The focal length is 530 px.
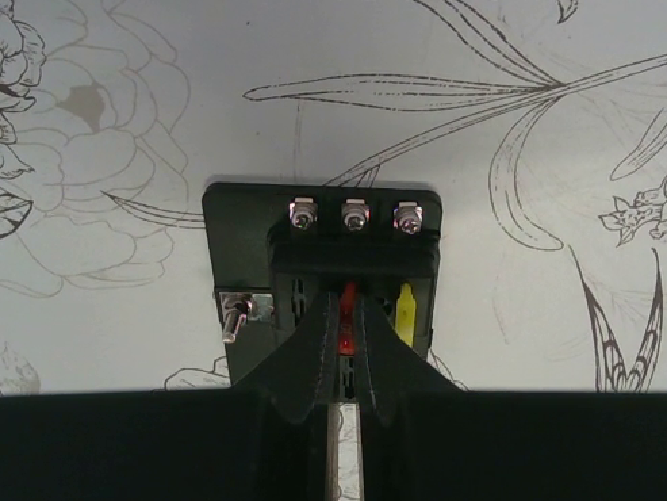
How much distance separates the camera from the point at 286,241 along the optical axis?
15.5 cm

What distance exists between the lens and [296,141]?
0.486 ft

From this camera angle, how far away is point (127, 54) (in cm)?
13.8

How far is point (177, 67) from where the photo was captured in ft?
0.456

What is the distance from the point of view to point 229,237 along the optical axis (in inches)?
6.42

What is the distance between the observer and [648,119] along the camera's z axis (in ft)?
0.446

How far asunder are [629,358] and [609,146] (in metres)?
0.084

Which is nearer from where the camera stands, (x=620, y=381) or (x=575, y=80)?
(x=575, y=80)

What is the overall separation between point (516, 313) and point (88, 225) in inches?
5.59

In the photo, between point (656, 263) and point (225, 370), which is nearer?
point (656, 263)

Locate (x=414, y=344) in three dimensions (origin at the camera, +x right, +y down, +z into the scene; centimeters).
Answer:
(2.5, 2.9, 16.4)

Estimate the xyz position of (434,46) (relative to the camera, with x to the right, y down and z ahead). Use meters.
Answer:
(0.025, -0.051, 0.130)

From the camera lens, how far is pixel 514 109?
0.137 m

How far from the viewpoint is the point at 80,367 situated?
8.21 inches

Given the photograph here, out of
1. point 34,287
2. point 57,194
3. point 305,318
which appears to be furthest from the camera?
point 34,287

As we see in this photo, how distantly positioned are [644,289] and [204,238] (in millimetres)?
142

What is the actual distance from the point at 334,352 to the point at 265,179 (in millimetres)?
72

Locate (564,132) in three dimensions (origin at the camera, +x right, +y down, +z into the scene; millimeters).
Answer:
(63, -32, 140)

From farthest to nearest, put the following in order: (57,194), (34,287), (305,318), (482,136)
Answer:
1. (34,287)
2. (57,194)
3. (482,136)
4. (305,318)

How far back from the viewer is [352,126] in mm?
144

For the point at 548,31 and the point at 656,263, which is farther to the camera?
the point at 656,263

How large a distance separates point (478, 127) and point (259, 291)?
8.4cm
